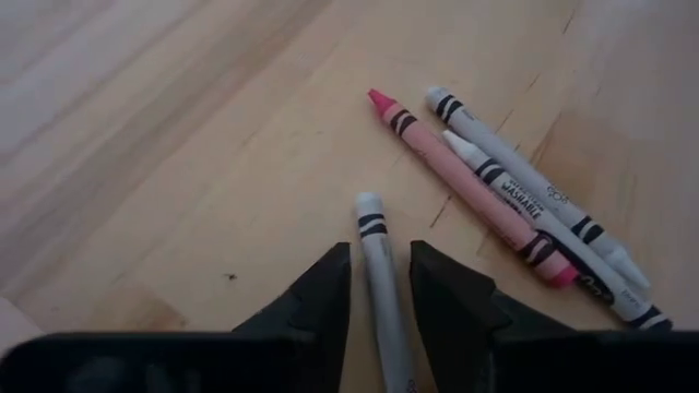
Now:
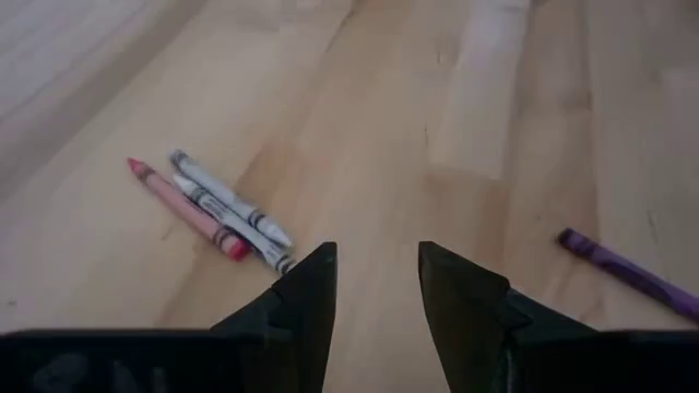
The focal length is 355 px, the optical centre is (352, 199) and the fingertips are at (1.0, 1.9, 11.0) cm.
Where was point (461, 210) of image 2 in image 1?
out of view
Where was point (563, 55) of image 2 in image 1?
out of view
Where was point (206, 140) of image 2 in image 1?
[479, 83]
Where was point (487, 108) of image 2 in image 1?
out of view
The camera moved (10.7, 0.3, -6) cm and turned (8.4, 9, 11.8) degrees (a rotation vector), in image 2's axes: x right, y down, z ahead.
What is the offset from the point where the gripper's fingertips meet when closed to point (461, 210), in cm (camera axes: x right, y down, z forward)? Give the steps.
Match in image 1: out of view, so can't triangulate
Depth ≈ 18.5 cm
Right of the camera = (x - centre x) * depth / focal length = (461 - 352) * 18.5 / 355 = 5.7 cm
Down from the camera = (y - centre y) * depth / focal length = (210 - 199) * 18.5 / 355 = 0.6 cm
Offset = (right, down, depth) - fingertips = (5.7, 0.6, 18.5) - (1.0, 1.9, 11.0) = (4.7, -1.3, 7.5) cm
Between the fingers? no
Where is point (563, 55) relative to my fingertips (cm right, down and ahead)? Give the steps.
Match in image 1: out of view, so can't triangulate
Depth ≈ 25.7 cm
Right of the camera ≈ 15.5 cm
Down from the camera ≈ -10.6 cm
Offset = (right, down, depth) - fingertips = (15.5, -10.6, 25.7) - (1.0, 1.9, 11.0) = (14.5, -12.5, 14.7) cm
Between the fingers? no
